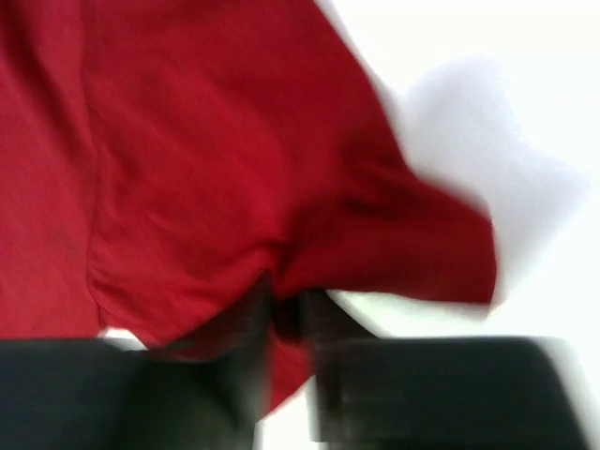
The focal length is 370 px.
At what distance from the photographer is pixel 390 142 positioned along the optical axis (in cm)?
12.1

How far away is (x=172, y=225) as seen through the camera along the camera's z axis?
15.8cm

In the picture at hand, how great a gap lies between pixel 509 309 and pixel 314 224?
7.4 cm

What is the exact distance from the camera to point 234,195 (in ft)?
0.469

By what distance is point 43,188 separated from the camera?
6.84 inches

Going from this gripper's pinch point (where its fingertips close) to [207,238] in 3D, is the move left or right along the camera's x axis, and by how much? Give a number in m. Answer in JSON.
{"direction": "left", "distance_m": 0.034}

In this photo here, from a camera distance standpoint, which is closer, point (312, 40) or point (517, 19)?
point (517, 19)

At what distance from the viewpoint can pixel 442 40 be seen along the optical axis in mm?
100

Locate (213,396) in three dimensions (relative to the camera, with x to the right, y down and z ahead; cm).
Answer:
(-1.6, 3.0, 6.6)

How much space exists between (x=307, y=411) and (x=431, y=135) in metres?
0.149

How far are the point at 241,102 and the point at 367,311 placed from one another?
0.311 feet

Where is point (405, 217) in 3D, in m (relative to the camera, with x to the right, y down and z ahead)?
(0.035, -0.004, 0.127)

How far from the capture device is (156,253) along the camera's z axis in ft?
0.542

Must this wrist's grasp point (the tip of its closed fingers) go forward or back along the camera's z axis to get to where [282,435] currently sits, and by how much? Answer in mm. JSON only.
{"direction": "forward", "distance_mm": 54}

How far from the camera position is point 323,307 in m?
0.103

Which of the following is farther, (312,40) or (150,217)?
(150,217)

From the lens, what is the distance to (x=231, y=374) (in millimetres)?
80

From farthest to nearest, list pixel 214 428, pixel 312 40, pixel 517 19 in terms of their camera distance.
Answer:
pixel 312 40
pixel 517 19
pixel 214 428

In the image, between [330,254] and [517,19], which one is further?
[330,254]

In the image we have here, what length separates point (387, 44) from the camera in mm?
105

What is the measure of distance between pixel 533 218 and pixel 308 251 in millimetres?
73

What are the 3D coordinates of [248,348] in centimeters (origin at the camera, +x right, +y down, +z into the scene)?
(-1.5, 3.3, 10.2)

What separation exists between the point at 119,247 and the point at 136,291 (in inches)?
0.99

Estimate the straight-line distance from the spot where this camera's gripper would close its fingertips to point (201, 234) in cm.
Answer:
4.1

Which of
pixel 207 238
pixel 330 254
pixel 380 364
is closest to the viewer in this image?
pixel 380 364

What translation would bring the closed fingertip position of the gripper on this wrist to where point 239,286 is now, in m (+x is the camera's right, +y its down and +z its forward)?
(-0.021, 0.006, 0.009)

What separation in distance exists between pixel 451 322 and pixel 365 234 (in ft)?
0.169
